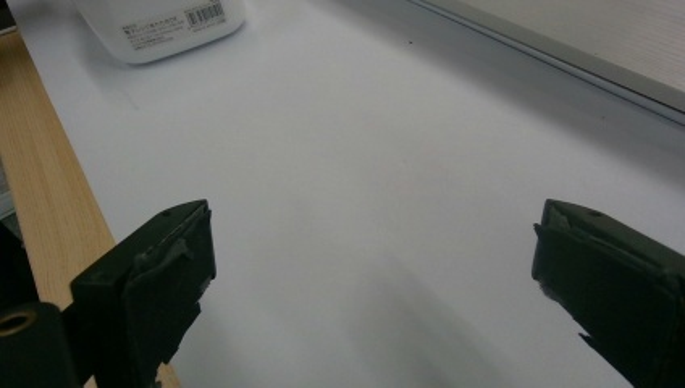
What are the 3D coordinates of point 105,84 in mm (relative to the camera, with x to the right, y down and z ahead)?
(-169, -78, 250)

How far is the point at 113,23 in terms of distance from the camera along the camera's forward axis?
0.23 meters

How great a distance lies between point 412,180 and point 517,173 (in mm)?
52

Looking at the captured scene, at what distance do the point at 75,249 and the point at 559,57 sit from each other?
29.6 centimetres

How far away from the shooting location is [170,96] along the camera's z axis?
0.24m

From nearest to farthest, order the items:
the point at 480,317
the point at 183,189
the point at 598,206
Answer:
the point at 480,317 → the point at 598,206 → the point at 183,189

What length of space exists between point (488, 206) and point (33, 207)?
0.26 m

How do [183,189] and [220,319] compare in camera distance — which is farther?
[183,189]

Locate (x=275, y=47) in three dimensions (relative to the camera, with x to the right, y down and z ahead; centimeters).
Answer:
(-4.9, -10.7, 25.8)

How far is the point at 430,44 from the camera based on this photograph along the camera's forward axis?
0.24m

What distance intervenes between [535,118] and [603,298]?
15.0 centimetres

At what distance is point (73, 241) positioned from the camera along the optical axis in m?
0.19

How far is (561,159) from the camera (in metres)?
0.18

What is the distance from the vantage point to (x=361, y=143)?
0.642ft

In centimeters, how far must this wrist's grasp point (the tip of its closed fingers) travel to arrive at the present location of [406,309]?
5.3

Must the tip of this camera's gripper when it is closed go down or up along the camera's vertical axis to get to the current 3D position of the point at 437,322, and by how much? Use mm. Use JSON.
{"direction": "down", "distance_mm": 44}

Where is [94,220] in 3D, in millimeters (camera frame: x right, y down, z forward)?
(-138, 15, 194)

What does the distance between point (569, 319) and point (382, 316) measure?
0.235 feet

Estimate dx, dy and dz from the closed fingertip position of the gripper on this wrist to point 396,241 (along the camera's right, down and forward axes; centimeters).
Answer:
(1.6, 1.5, 4.7)

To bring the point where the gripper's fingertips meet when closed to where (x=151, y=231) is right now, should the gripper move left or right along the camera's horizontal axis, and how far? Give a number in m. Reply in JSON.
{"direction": "left", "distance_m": 0.049}

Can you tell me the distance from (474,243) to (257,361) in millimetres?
103

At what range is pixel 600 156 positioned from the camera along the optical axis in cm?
17.7

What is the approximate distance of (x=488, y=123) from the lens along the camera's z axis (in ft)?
0.64

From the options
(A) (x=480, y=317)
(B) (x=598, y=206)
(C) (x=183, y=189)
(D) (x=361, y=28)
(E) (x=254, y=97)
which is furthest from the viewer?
(D) (x=361, y=28)

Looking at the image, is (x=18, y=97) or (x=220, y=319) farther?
(x=18, y=97)

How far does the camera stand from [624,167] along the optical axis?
172mm

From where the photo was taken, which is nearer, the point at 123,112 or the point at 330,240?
the point at 330,240
